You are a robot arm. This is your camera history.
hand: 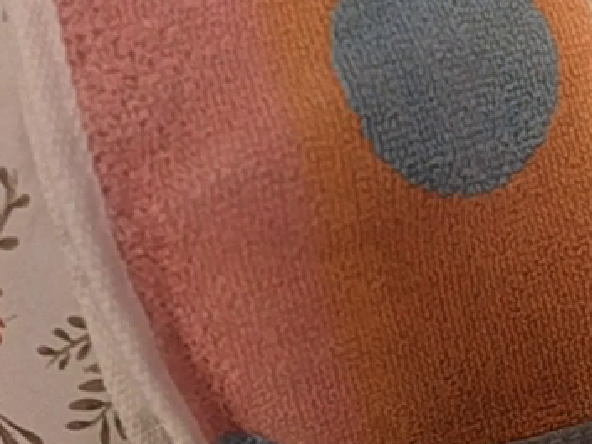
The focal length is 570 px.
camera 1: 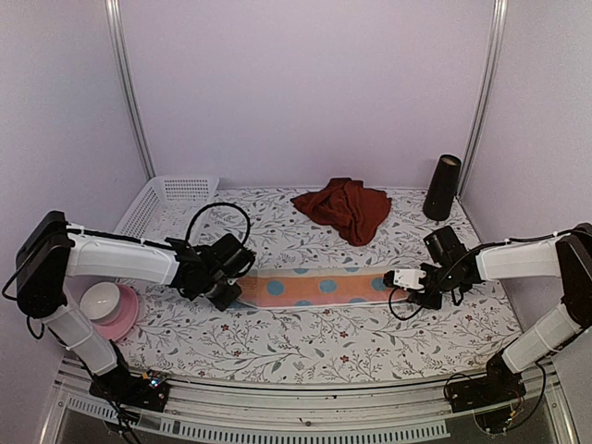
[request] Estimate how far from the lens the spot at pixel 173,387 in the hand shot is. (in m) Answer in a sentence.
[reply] That's 0.087 meters.
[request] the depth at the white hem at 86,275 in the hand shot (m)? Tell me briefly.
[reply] Around 0.083 meters.
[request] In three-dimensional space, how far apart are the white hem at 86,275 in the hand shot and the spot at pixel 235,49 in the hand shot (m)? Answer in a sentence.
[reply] I get 0.042 meters.
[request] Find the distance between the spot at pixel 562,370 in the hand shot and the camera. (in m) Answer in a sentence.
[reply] Its depth is about 0.103 meters.
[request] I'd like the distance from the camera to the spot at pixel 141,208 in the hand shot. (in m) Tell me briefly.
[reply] Approximately 0.085 meters.
